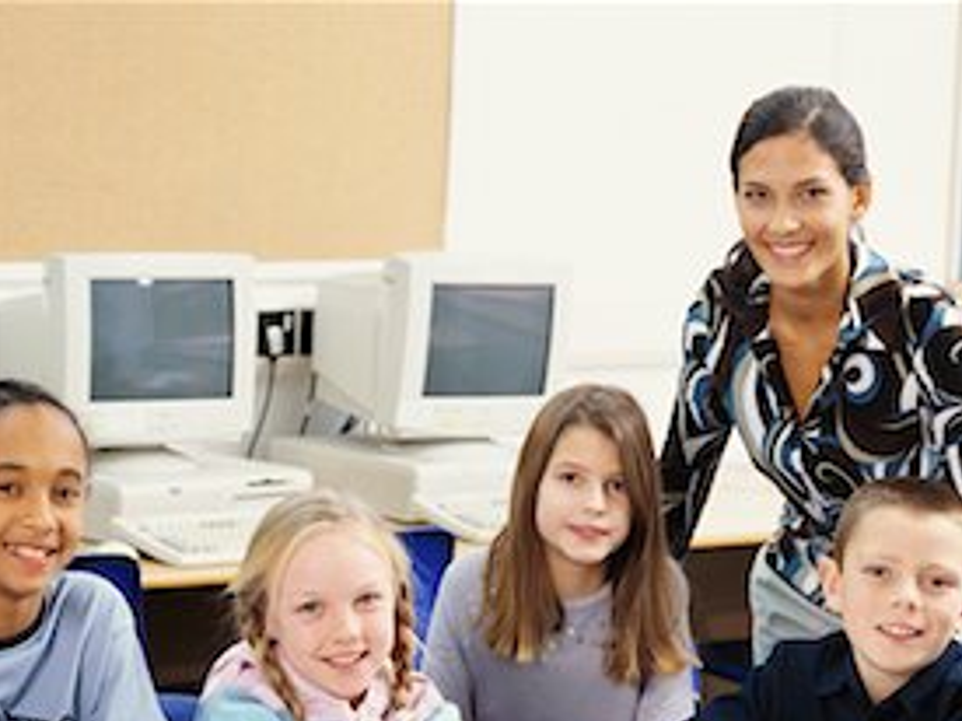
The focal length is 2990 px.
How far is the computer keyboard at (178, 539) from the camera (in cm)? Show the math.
Endpoints: (112, 526), (259, 522)
True size ≈ 24.6 cm
Size in the image = sqrt((259 - 112)^2 + (526 - 522)^2) = 147 px
Distance = focal length * true size / size in the image = 2990 * 24.6 / 147 = 500.4 cm
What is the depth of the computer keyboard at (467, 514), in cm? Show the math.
Endpoints: (416, 509), (508, 509)
True size ≈ 16.4 cm
Size in the image = 508 - 416 = 92 px
Distance = focal length * true size / size in the image = 2990 * 16.4 / 92 = 533.0 cm
